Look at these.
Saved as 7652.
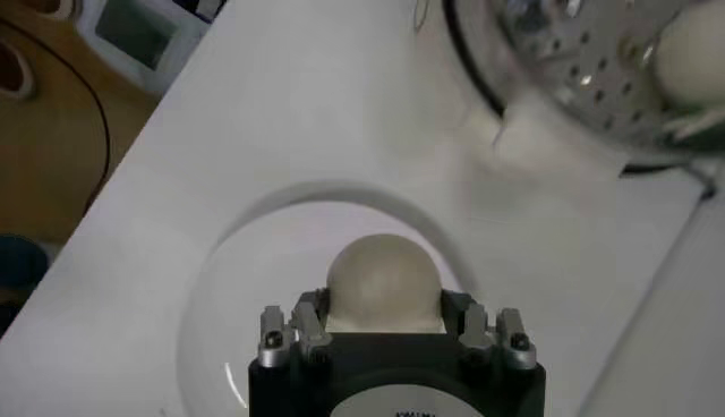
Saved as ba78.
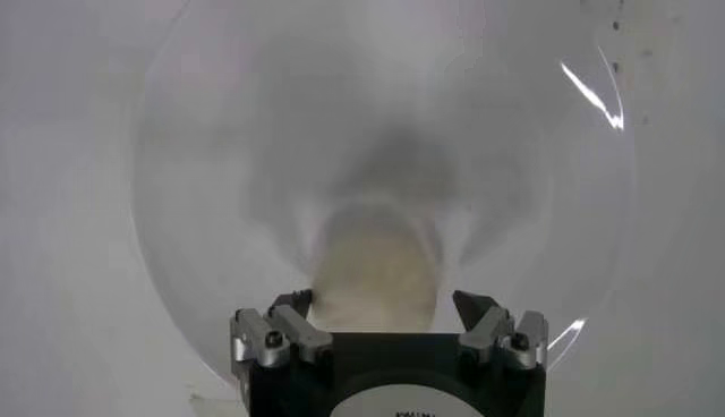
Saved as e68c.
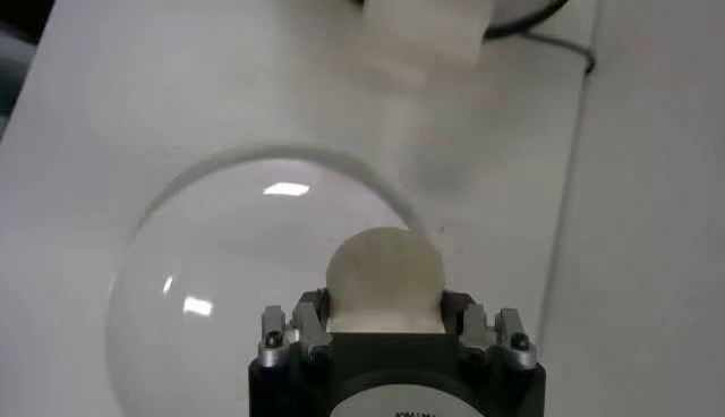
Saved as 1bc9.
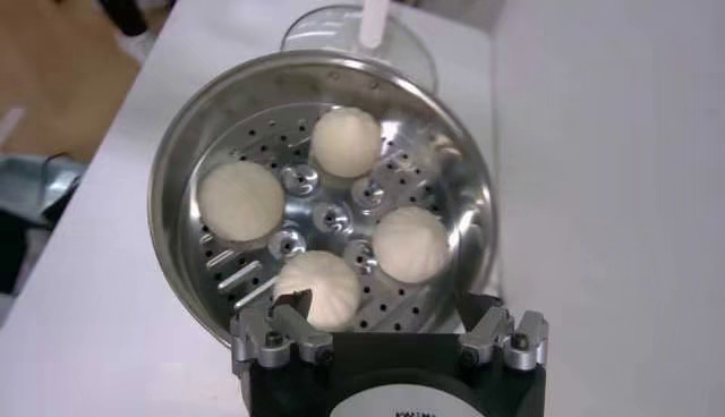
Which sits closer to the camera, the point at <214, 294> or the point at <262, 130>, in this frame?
The point at <214, 294>

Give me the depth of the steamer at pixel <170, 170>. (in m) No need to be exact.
Roughly 0.30 m

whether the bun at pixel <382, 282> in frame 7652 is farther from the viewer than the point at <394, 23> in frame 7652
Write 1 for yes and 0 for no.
0

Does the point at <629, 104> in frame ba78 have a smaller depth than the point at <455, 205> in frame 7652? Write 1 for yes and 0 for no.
1

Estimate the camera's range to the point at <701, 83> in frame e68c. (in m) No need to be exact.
Roughly 0.47 m

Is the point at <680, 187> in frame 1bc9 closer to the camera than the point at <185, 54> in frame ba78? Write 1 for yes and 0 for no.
0

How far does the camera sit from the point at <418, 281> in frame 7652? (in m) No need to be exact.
Roughly 0.21 m

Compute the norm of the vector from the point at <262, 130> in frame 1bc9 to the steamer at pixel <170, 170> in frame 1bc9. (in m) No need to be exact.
Roughly 0.12 m

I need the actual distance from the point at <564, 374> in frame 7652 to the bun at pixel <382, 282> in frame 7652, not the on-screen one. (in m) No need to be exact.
Roughly 0.36 m

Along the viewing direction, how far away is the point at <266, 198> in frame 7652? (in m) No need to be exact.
Roughly 0.41 m

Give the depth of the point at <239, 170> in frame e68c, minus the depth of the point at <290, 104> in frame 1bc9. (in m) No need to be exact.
-0.06 m

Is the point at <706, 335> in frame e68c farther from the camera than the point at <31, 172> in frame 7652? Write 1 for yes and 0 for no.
0

